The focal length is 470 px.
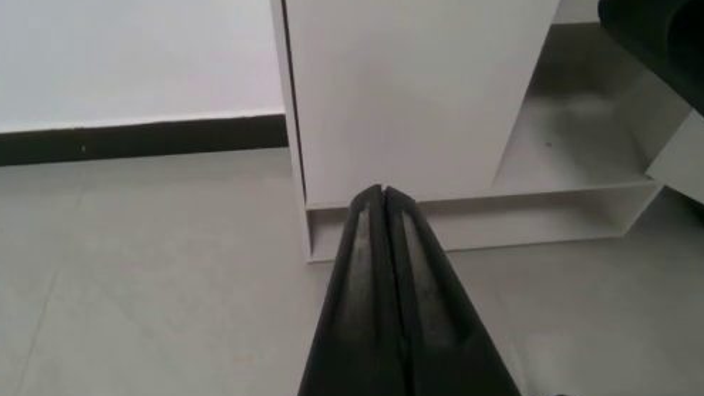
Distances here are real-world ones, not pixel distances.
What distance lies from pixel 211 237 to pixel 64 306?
0.650ft

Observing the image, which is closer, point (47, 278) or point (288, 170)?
point (47, 278)

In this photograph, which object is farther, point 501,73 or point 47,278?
point 47,278

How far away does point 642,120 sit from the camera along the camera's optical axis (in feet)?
1.836

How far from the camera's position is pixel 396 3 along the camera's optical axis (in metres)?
0.363

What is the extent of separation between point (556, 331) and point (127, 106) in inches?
25.78

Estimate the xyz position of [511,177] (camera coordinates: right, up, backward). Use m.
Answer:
(0.186, 0.024, -0.550)

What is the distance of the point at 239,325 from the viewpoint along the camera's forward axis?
554mm

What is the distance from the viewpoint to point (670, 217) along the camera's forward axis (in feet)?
2.230

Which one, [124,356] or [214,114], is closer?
[124,356]

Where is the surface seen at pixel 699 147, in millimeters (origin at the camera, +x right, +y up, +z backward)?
(369, 54, -496)

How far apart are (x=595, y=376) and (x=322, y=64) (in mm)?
463

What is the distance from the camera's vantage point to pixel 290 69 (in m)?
0.392

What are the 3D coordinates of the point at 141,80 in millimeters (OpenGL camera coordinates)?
(-293, 162, -638)

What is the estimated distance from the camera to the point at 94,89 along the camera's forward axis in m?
0.637

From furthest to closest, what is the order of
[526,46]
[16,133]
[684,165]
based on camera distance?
[16,133] → [684,165] → [526,46]

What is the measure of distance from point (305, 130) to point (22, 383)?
436mm

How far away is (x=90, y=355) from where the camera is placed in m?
0.525

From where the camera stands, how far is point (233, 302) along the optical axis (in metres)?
0.573

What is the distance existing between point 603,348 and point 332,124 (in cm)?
42.4

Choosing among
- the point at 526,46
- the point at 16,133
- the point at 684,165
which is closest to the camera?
the point at 526,46

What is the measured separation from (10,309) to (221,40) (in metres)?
0.434

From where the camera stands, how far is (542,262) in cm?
62.6
